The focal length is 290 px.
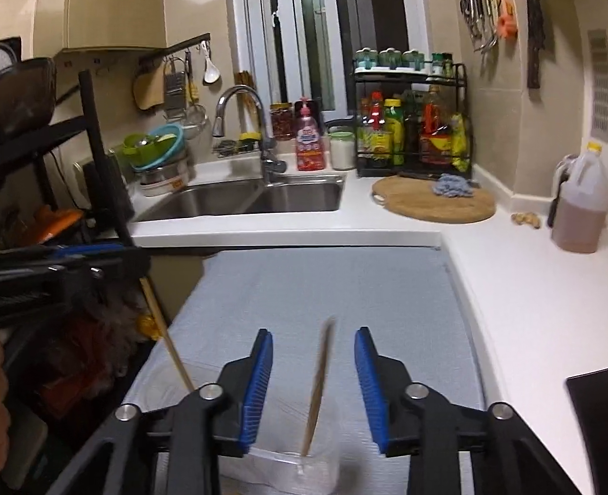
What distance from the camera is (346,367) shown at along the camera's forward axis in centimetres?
36.3

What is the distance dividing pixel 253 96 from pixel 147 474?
3.316ft

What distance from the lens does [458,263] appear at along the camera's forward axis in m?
0.458

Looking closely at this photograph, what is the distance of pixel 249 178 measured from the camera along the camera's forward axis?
1.130m

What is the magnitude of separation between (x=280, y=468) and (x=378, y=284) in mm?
355

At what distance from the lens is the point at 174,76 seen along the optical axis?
101.6 cm

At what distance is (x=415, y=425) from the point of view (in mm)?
62

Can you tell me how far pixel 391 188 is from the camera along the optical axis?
2.525 feet

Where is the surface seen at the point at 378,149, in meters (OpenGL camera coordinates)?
(0.241, 0.324, -0.892)

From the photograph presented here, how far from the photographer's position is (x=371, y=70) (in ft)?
2.610

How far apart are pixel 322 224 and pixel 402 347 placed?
34.3 cm

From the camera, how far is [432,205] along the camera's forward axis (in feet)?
2.122

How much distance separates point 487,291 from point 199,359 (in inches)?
18.08

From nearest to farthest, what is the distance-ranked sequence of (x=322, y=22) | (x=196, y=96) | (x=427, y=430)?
(x=427, y=430)
(x=322, y=22)
(x=196, y=96)

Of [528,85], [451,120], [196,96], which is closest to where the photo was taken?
[528,85]

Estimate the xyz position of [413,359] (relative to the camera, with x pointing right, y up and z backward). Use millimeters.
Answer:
(148, -151, -354)

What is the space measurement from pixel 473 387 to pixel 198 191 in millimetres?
1144

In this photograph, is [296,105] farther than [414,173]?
Yes

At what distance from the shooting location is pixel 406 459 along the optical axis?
0.773 feet

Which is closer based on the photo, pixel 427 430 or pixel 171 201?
pixel 427 430

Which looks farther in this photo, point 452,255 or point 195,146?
point 195,146

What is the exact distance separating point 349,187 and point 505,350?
0.662 m

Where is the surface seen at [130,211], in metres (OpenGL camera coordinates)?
(-0.599, 0.132, -0.875)
